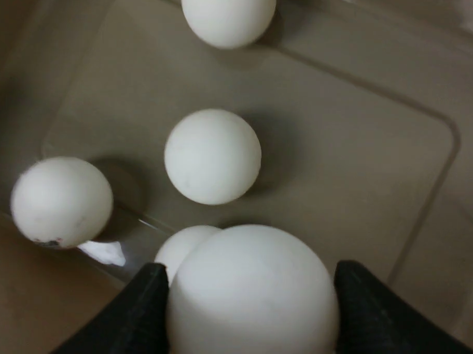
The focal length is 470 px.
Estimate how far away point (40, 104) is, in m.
0.257
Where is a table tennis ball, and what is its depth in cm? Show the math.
Pixel: (61, 200)
Opposite edges: (61, 157), (61, 247)
Size in pixels = 247 - 157 = 90 px
Actual size ≈ 4.1 cm
Distance from the camera = focal length · actual size / size in pixels = 470 · 4.1 / 90 = 21.4 cm
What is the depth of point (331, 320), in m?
0.105
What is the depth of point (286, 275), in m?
0.106
